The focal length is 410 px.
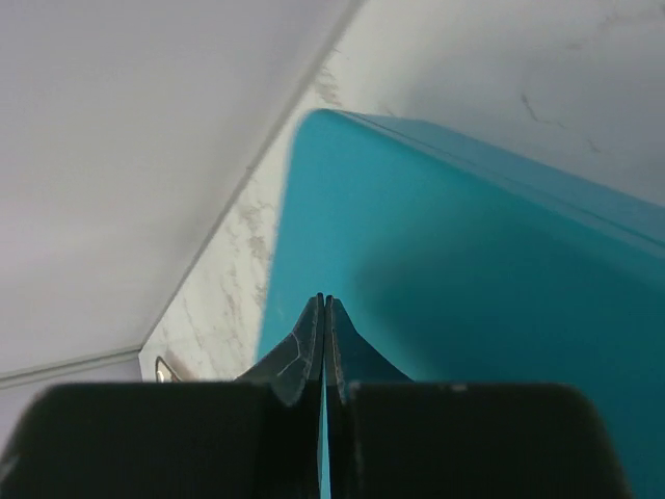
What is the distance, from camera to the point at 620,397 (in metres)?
0.086

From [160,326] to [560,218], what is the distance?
745mm

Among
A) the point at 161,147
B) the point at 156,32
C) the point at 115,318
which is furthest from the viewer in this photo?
the point at 115,318

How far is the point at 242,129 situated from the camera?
13.24 inches

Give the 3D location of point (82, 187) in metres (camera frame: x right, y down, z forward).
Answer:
(-0.212, -0.054, 0.345)

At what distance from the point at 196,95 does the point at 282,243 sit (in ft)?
0.509

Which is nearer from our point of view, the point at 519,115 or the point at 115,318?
the point at 519,115

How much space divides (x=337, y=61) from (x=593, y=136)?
164mm

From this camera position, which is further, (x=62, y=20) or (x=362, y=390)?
(x=62, y=20)

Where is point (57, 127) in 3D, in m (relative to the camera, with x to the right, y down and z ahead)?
(-0.188, -0.084, 0.276)

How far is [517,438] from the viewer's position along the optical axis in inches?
1.23

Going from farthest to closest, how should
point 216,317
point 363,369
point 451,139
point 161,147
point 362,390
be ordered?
1. point 216,317
2. point 161,147
3. point 451,139
4. point 363,369
5. point 362,390

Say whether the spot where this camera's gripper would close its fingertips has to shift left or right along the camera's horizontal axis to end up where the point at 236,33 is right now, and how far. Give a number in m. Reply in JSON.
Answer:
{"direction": "left", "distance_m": 0.057}

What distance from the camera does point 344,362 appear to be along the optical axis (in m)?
0.087

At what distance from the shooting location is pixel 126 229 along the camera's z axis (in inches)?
17.00

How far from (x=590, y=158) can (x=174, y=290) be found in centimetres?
61.7

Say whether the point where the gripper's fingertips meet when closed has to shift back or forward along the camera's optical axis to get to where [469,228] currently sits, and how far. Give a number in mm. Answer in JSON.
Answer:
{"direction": "back", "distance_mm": 35}

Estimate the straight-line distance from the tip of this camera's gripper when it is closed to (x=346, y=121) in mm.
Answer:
72

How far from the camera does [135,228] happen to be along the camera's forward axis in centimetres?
43.5

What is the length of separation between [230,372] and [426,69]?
384 millimetres

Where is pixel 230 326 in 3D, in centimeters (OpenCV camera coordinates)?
(-11.1, 8.5, 44.9)

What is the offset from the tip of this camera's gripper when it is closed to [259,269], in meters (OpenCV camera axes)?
(-0.064, -0.003, 0.227)

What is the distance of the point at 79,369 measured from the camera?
93.1 cm

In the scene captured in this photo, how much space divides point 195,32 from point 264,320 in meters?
0.176

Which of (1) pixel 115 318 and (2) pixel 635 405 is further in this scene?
(1) pixel 115 318

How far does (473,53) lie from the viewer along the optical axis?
0.178 metres

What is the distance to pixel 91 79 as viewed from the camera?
0.249 meters
